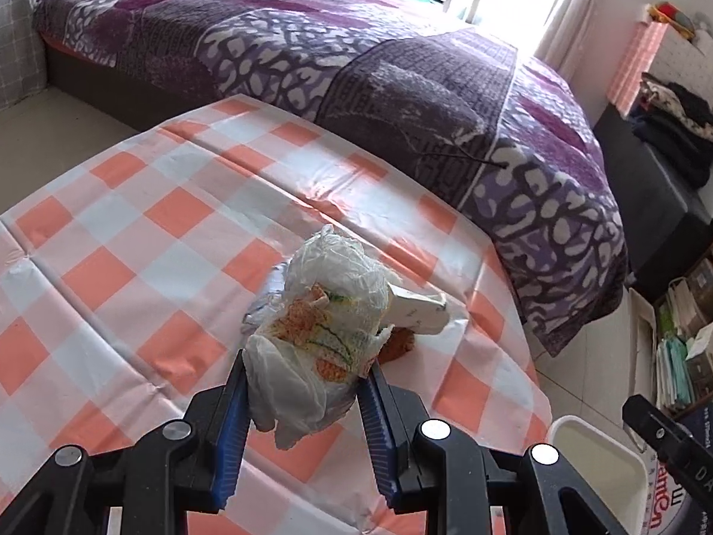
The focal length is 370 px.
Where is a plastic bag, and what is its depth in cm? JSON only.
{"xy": [321, 337], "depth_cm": 10.3}
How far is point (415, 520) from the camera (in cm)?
22.8
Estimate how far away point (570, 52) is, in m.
1.474
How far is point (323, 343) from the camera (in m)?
0.102
